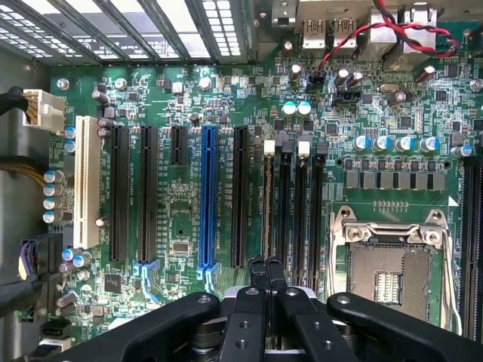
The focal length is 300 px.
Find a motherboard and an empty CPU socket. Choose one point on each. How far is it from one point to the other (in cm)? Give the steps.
Motherboard: pixel (181, 219), depth ≈ 20.0 cm
Empty CPU socket: pixel (389, 275), depth ≈ 18.7 cm
Offset across the image ≈ 13.8 cm
Depth offset = 20.0 - 18.7 = 1.3 cm
Straight-line distance = √(offset across the image² + depth offset²) = √(13.8² + 1.3²) = 13.9 cm
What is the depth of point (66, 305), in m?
0.200
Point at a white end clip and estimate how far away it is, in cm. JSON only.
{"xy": [269, 148], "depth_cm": 17.5}
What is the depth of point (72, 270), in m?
0.207
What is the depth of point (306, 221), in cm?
19.0
